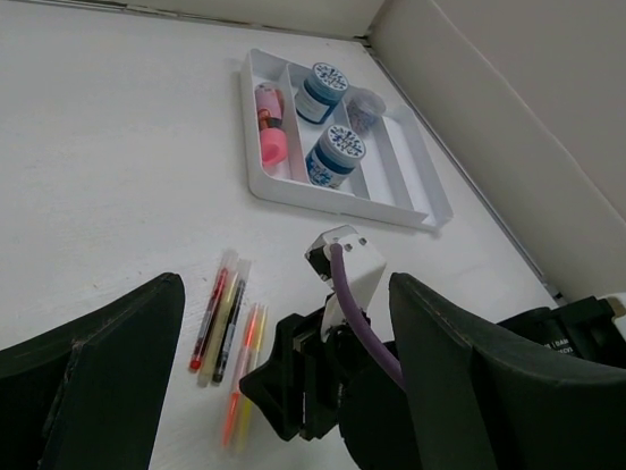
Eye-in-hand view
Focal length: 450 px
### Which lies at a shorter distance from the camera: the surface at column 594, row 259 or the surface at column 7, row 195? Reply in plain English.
The surface at column 7, row 195 is nearer.

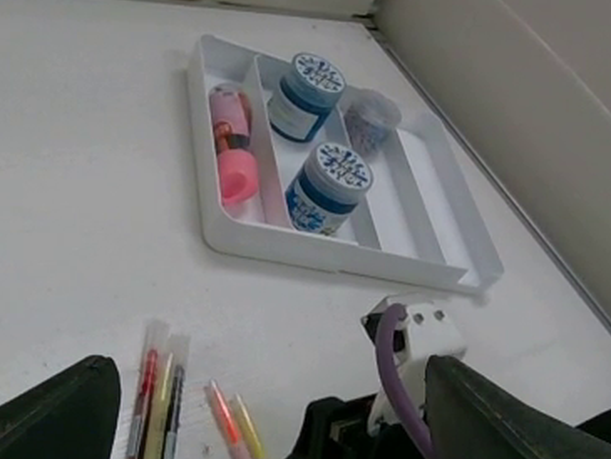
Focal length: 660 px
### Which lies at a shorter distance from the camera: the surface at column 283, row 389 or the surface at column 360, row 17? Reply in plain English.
The surface at column 283, row 389 is nearer.

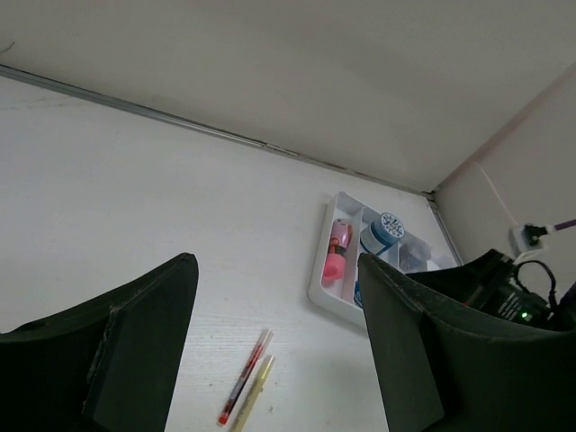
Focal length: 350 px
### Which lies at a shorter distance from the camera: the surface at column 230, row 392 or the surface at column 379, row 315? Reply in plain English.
The surface at column 379, row 315 is nearer.

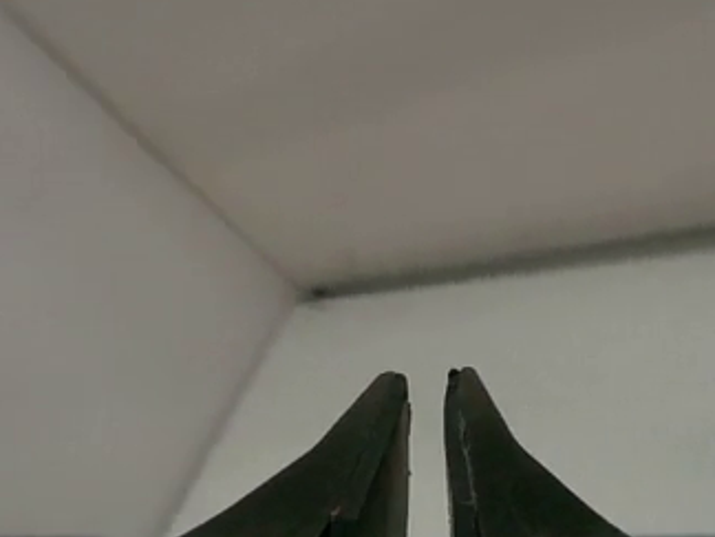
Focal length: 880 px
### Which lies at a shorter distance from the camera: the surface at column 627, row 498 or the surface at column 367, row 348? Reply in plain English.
The surface at column 627, row 498 is nearer.

